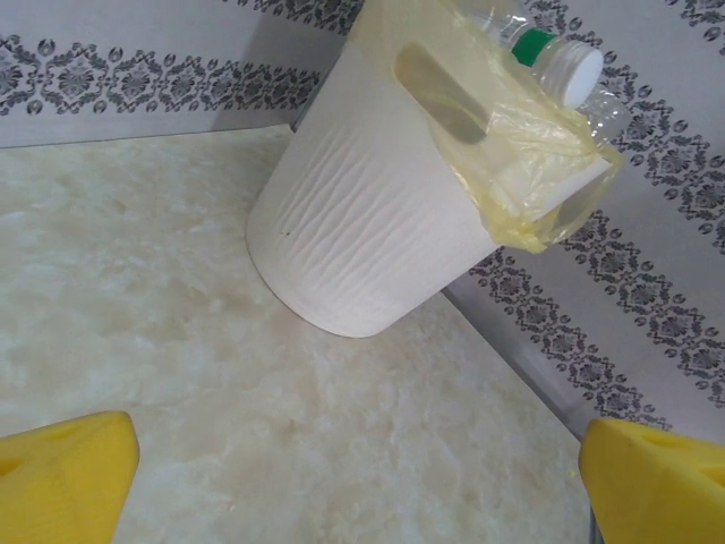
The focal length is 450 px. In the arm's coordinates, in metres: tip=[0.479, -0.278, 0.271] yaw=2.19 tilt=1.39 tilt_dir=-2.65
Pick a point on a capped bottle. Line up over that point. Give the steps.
Capped bottle: at (555, 66)
Spot straight below the gripper: below the image
Gap right in the image ~ 0.088 m
Gap up in the image ~ 0.241 m
Image right, in the arm's axes = (cos(yaw), sin(yaw)) = (cos(2.19), sin(2.19)) = (-0.580, 0.814)
Image up, in the arm's axes = (-sin(yaw), cos(yaw)) = (-0.814, -0.580)
Move = gap right * image right + gap up * image up = 0.088 * (-0.580, 0.814) + 0.241 * (-0.814, -0.580) = (-0.247, -0.068) m
Target = tip + move = (0.479, -0.278) + (-0.247, -0.068) = (0.232, -0.346) m
Length of the move = sqrt((-0.247)**2 + (-0.068)**2) = 0.256 m
Lined up before the move (within 0.02 m)? 0.256 >= 0.02, so no
